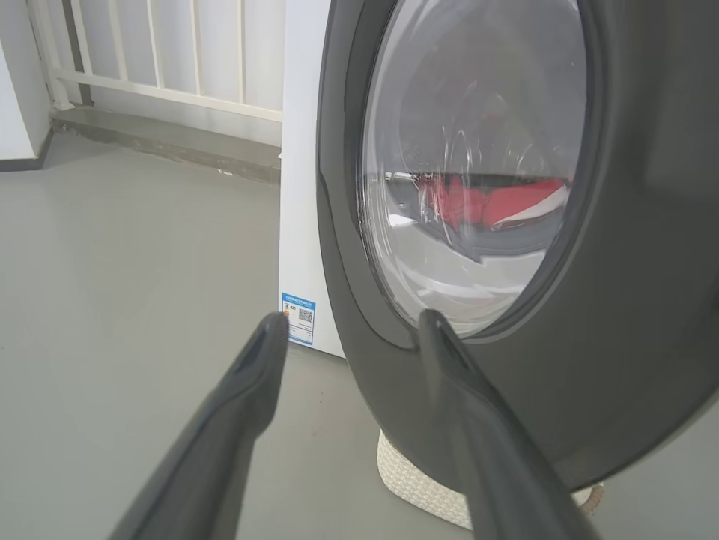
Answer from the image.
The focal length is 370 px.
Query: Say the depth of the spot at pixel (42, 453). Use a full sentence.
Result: The distance between the lens and the spot at pixel (42, 453) is 50 centimetres.
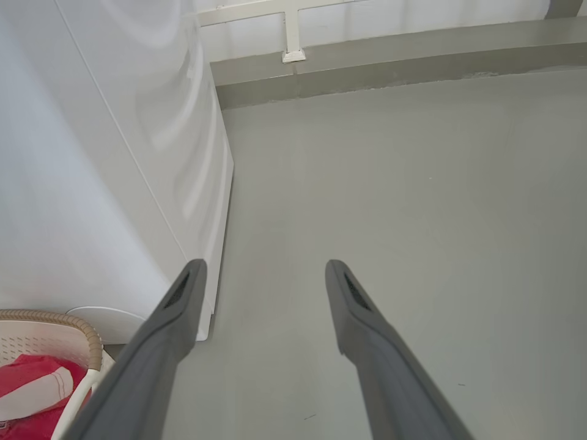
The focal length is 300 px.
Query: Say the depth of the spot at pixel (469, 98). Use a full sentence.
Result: The distance between the lens and the spot at pixel (469, 98) is 79 centimetres.
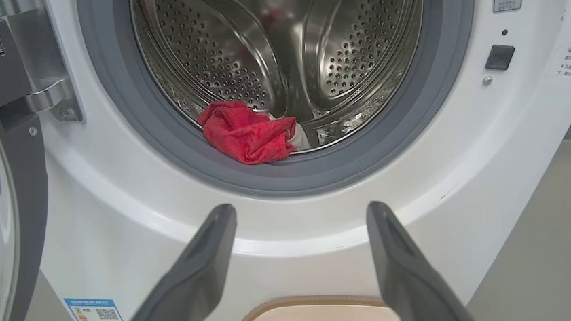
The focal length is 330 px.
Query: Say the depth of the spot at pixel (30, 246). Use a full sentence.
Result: The distance between the lens and the spot at pixel (30, 246) is 27 centimetres.
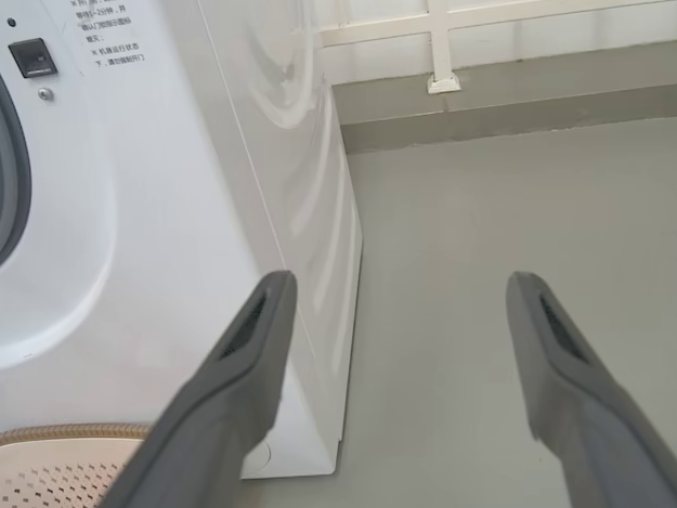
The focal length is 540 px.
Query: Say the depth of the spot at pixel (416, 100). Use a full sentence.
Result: The distance between the lens and the spot at pixel (416, 100) is 107 centimetres.
